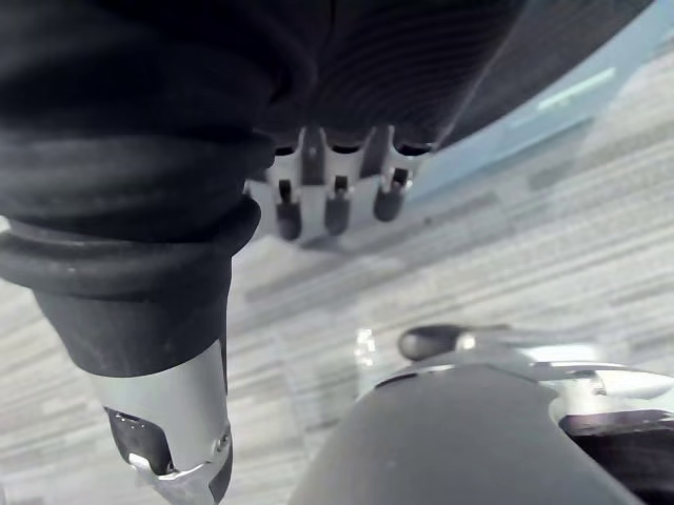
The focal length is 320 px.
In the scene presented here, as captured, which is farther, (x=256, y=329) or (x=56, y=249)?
(x=256, y=329)

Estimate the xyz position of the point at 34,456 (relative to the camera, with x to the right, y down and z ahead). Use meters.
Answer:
(-0.841, 0.548, 0.882)

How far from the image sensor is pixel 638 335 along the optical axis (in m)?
0.472

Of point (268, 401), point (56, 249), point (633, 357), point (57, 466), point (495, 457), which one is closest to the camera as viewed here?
point (56, 249)

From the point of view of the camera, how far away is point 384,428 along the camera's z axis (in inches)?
4.57

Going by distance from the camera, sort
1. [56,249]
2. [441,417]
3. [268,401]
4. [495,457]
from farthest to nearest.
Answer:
[268,401]
[441,417]
[495,457]
[56,249]

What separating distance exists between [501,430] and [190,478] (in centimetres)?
9.4

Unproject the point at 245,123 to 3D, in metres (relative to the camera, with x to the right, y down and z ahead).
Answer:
(-0.013, -0.022, 0.049)

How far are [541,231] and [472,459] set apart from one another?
0.536 metres

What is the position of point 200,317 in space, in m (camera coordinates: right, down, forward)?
(-0.025, 0.010, 0.063)

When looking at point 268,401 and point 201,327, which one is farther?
point 268,401

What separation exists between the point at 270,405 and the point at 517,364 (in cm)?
58.3

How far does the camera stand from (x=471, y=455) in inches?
3.59

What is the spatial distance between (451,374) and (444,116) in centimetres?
13.5

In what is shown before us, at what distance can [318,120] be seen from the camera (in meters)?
0.071

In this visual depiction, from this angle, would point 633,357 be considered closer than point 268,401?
Yes

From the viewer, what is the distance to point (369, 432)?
115 mm

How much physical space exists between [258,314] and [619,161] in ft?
2.245

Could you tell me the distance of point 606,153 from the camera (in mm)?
499

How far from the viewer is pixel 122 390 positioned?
0.064m

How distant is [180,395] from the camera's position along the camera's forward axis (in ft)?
0.226

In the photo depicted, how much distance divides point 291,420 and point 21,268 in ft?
2.195

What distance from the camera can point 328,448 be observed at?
0.116m
